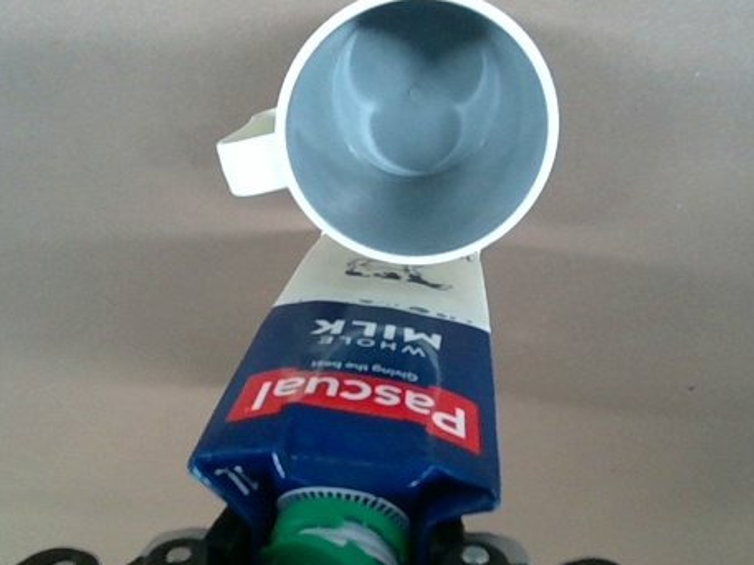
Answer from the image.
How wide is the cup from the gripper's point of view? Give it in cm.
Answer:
8.1
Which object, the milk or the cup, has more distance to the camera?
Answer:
cup
